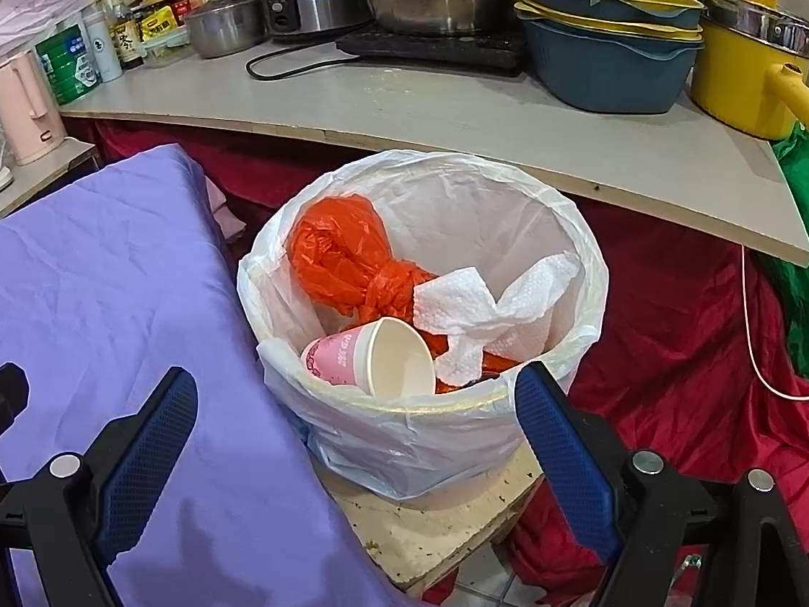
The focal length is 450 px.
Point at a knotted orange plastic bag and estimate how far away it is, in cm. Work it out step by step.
Position in the image: (345, 265)
Edge pixels: (318, 303), (388, 239)
Size in pixels = sqrt((388 - 318)**2 + (303 - 239)**2) = 95 px
Actual size ~ 7.2 cm
Depth = focal length * actual size / size in pixels = 450 * 7.2 / 95 = 34.1 cm
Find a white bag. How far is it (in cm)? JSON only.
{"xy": [449, 209], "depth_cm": 40.9}
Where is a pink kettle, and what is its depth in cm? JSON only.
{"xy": [32, 125], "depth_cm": 76.6}
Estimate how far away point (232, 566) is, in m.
0.183
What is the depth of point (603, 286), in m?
0.251
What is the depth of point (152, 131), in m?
0.728
